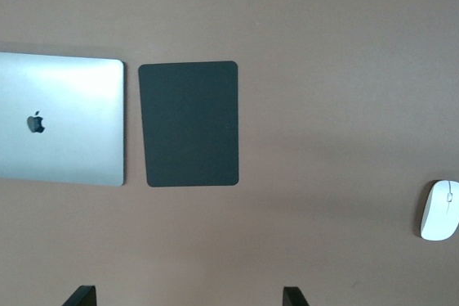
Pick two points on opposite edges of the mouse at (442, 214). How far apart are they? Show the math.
True span ≈ 11.0 cm
Edges: (436, 240), (451, 180)
Span in the image = √((451 − 436)² + (240 − 180)²) = 62 px
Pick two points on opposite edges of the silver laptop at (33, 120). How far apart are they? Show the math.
True span ≈ 21.2 cm
Edges: (30, 179), (38, 55)
Span in the image = √((38 − 30)² + (179 − 55)²) = 124 px
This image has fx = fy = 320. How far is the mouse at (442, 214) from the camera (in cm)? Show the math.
Distance = focal length × true span / span in the image = 320 × 11.0 / 62 = 56.8 cm
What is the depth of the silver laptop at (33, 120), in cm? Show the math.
Distance = focal length × true span / span in the image = 320 × 21.2 / 124 = 54.7 cm
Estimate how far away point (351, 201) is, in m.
0.57
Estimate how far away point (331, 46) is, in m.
0.50
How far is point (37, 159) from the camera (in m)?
0.56
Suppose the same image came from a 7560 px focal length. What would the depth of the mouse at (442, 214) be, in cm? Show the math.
Distance = focal length × true span / span in the image = 7560 × 11.0 / 62 = 1341.3 cm
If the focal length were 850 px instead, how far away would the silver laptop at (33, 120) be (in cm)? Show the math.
Distance = focal length × true span / span in the image = 850 × 21.2 / 124 = 145.3 cm
